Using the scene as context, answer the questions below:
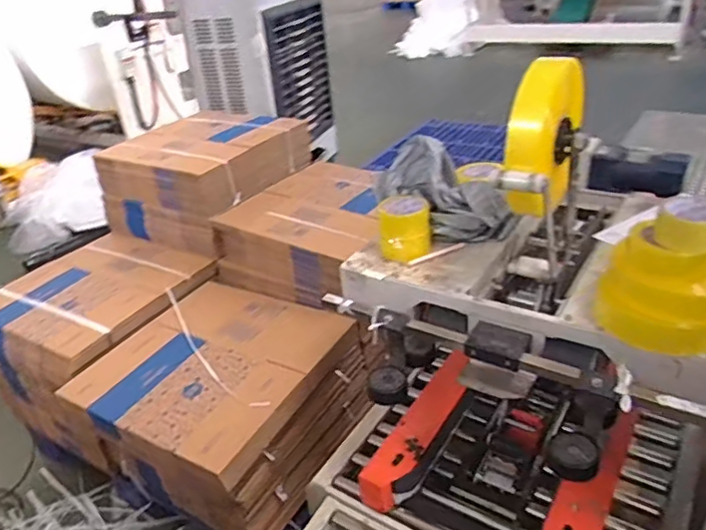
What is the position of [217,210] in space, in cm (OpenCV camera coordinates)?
(-45.9, -18.5, 193.0)

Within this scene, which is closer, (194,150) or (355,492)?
(355,492)

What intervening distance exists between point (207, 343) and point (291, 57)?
1.450 metres

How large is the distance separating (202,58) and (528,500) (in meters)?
2.046

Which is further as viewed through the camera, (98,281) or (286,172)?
(286,172)

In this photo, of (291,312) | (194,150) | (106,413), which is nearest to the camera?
(106,413)

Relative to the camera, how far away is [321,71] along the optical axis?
9.104 ft

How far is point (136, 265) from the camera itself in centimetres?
187.7

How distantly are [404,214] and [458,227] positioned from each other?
10.9cm

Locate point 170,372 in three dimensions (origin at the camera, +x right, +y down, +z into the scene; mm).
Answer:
(-489, 287, 1509)

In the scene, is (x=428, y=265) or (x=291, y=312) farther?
(x=291, y=312)

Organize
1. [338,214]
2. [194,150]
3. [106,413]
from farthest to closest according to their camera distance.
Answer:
[194,150]
[338,214]
[106,413]

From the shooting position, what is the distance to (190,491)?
1.466 metres

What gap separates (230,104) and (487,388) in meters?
1.911

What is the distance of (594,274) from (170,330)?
1.132 metres

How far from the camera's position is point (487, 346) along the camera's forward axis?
0.962 metres

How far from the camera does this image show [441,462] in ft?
4.103

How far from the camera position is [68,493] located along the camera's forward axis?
1.870 meters

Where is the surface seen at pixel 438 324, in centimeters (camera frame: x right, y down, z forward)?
(15.6, 11.1, 106.1)

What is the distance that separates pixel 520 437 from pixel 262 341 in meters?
0.718

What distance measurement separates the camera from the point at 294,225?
5.832ft

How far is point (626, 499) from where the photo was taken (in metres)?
1.167

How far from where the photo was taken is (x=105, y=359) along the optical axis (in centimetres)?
154.2
